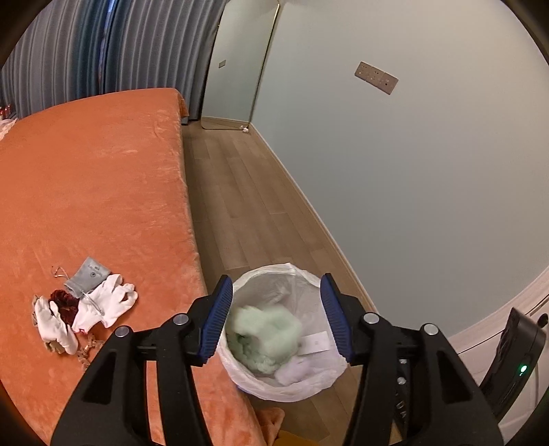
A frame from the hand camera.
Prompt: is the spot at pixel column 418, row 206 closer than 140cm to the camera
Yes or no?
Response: Yes.

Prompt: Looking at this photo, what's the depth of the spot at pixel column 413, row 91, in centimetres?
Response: 60.9cm.

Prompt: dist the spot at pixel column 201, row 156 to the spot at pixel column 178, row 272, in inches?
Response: 50.9in.

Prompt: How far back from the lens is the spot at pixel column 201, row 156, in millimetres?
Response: 1455mm.

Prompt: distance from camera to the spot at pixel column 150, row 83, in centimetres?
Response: 127.3cm.

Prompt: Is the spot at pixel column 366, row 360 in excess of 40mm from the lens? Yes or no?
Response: Yes.

